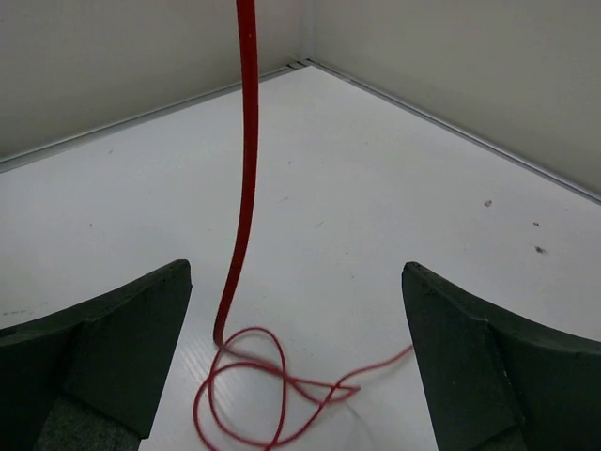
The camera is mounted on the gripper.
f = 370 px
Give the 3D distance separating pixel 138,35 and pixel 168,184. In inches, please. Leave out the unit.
12.0
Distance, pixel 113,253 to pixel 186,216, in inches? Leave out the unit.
3.7
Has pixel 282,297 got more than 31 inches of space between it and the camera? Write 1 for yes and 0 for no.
0
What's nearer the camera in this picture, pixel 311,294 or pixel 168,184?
pixel 311,294
